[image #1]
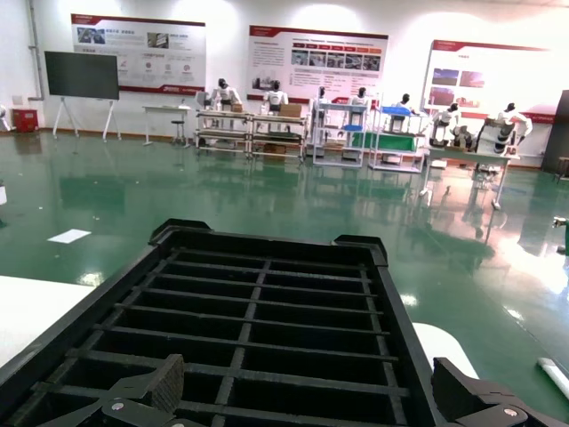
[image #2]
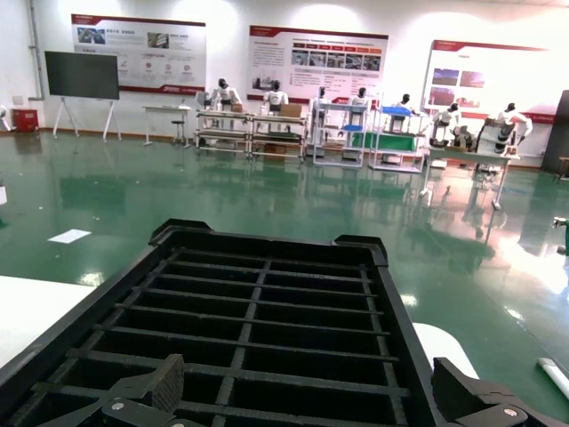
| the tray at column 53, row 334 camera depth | 0.3 m |
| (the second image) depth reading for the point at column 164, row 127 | 6.5 m |
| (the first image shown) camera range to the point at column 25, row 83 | 6.0 m |
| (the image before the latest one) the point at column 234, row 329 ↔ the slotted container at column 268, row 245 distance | 0.2 m |
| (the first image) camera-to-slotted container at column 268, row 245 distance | 0.5 m |
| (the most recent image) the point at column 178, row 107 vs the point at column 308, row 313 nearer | The point at column 308, row 313 |
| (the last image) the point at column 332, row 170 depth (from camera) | 5.4 m |
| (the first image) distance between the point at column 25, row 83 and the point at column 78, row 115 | 0.9 m |
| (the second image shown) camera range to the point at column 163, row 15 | 6.0 m |
